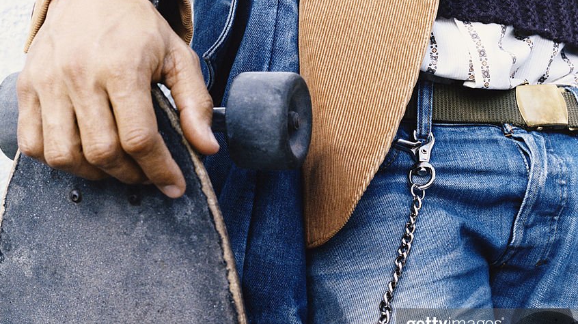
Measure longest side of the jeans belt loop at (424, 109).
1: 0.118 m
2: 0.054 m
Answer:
2
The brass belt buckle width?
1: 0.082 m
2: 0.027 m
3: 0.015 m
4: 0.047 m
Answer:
4
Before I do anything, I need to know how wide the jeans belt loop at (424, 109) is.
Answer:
0.013 m.
